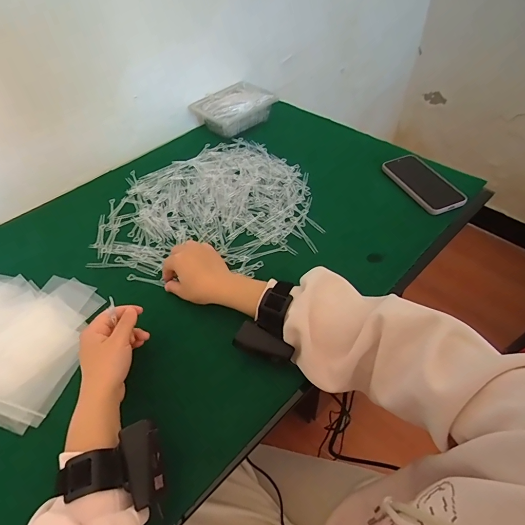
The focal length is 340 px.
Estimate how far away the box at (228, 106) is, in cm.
81.8
